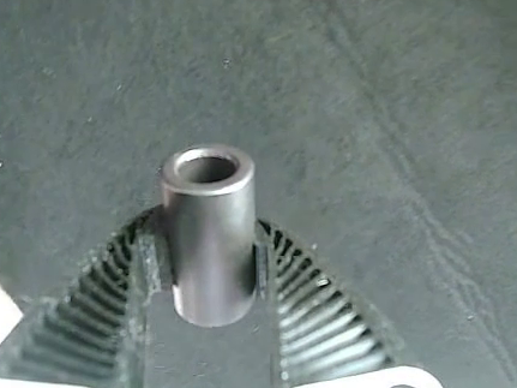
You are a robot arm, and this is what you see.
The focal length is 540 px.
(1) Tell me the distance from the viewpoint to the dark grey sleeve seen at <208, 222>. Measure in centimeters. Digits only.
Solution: 11
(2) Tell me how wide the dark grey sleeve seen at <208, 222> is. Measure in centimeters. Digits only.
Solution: 2
